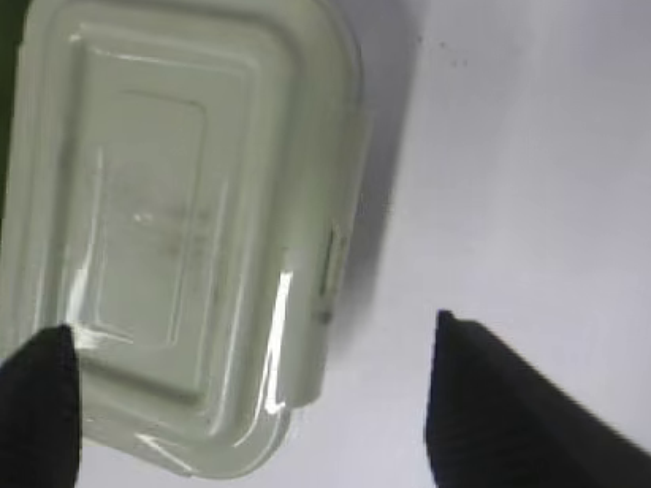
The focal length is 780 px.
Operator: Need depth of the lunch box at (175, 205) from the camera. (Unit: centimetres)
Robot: ~21.4cm
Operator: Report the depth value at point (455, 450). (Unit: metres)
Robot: ~0.112m
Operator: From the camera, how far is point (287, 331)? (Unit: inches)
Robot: ~8.4in
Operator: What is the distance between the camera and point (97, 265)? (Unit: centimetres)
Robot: ~22.4cm
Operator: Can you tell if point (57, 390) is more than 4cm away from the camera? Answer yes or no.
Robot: yes
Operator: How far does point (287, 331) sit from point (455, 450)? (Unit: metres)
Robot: ~0.106m
